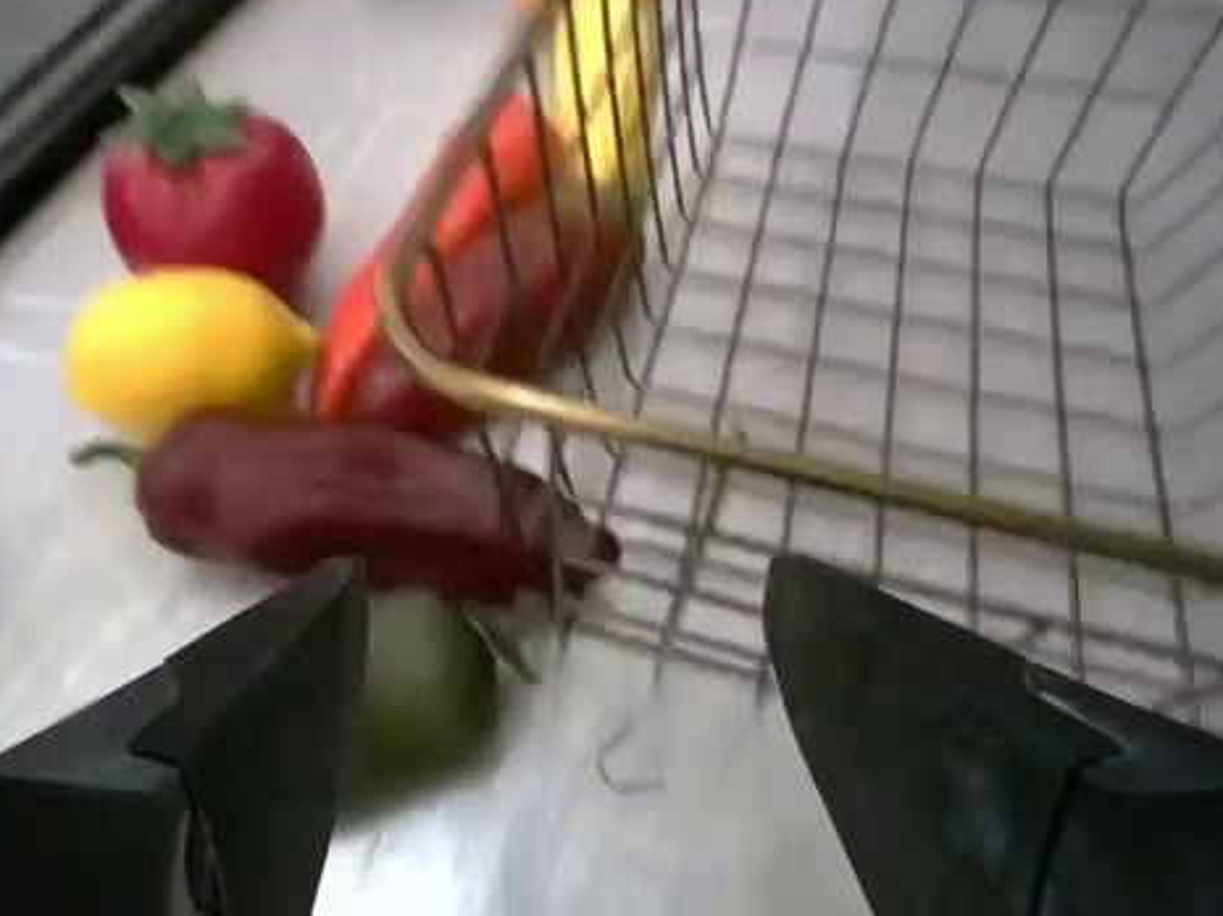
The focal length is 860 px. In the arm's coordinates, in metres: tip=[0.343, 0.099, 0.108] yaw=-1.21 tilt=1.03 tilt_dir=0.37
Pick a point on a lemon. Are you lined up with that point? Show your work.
Lemon: pixel (190, 340)
Spot straight below the gripper: (547, 837)
Gap right in the image ≈ -0.094 m
Gap up in the image ≈ 0.118 m
Image right, in the arm's axes = (cos(yaw), sin(yaw)) = (cos(-1.21), sin(-1.21)) = (0.353, -0.936)
Image up, in the arm's axes = (-sin(yaw), cos(yaw)) = (0.936, 0.353)
Move = gap right × image right + gap up × image up = -0.094 × (0.353, -0.936) + 0.118 × (0.936, 0.353) = (0.077, 0.130) m
Target = tip + move = (0.343, 0.099) + (0.077, 0.130) = (0.420, 0.229) m
Length of the move = √(0.077² + 0.130²) = 0.151 m
Lined up (within 0.02 m)? 0.151 ≥ 0.02, so no
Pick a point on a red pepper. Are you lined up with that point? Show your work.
Red pepper: pixel (277, 496)
Spot straight below the gripper: (547, 837)
Gap right in the image ≈ -0.066 m
Gap up in the image ≈ 0.073 m
Image right, in the arm's axes = (cos(yaw), sin(yaw)) = (cos(-1.21), sin(-1.21)) = (0.353, -0.936)
Image up, in the arm's axes = (-sin(yaw), cos(yaw)) = (0.936, 0.353)
Move = gap right × image right + gap up × image up = -0.066 × (0.353, -0.936) + 0.073 × (0.936, 0.353) = (0.045, 0.088) m
Target = tip + move = (0.343, 0.099) + (0.045, 0.088) = (0.388, 0.187) m
Length of the move = √(0.045² + 0.088²) = 0.099 m
Lined up (within 0.02 m)? 0.099 ≥ 0.02, so no
